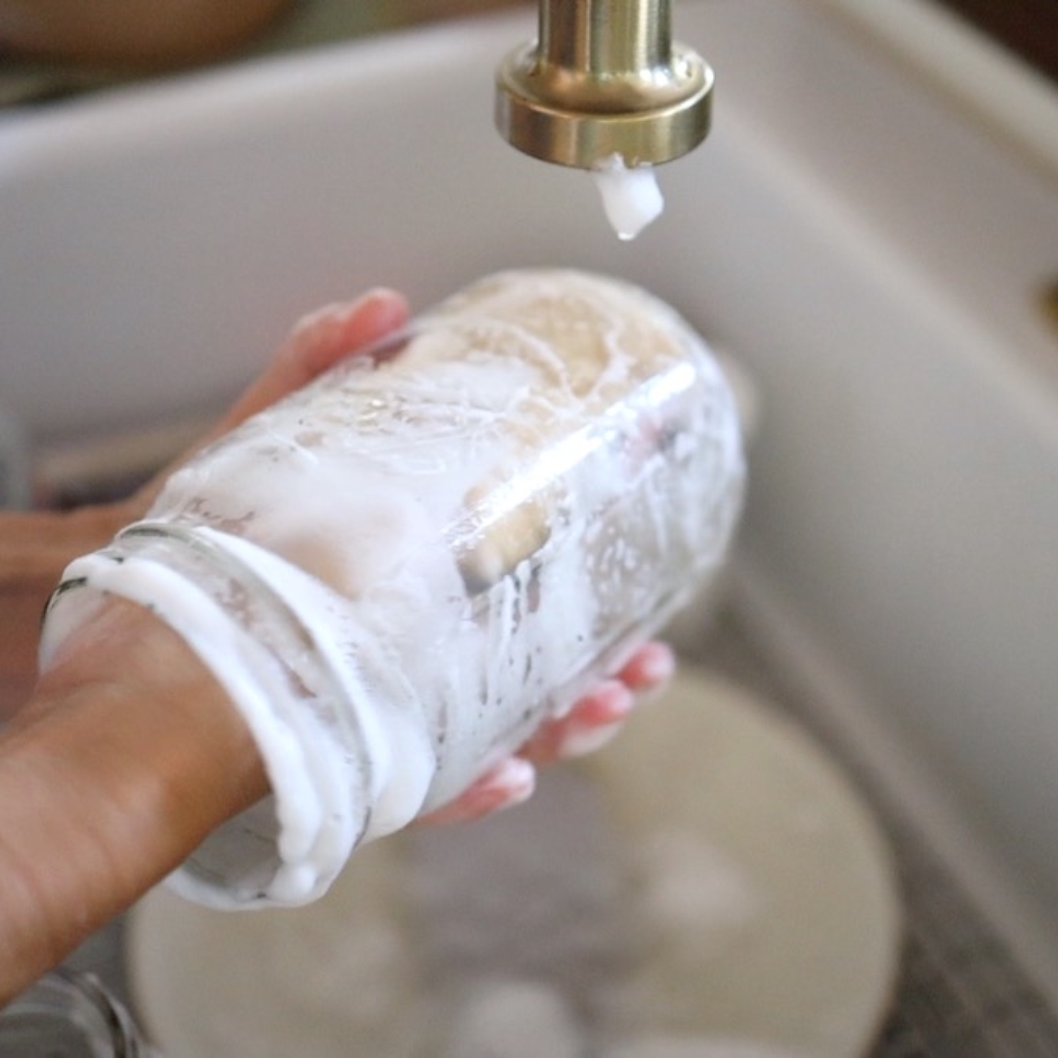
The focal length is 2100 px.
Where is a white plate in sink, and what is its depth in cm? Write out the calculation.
Pixel: (572, 916)
Edge pixels: (132, 994), (887, 859)
Span in pixels = √((887 − 132)² + (994 − 859)²) = 767 px
Actual span ≈ 26.1 cm
Distance from the camera = focal length × actual span ÷ span in pixels = 2100 × 26.1 ÷ 767 = 71.5 cm
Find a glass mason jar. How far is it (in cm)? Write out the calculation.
Pixel: (433, 554)
Edge pixels: (173, 876), (693, 334)
Span in pixels = √((693 − 173)² + (876 − 334)²) = 751 px
Actual span ≈ 17.8 cm
Distance from the camera = focal length × actual span ÷ span in pixels = 2100 × 17.8 ÷ 751 = 49.8 cm
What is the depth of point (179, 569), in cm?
44.9
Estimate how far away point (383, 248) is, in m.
0.89
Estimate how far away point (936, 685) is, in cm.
78.5
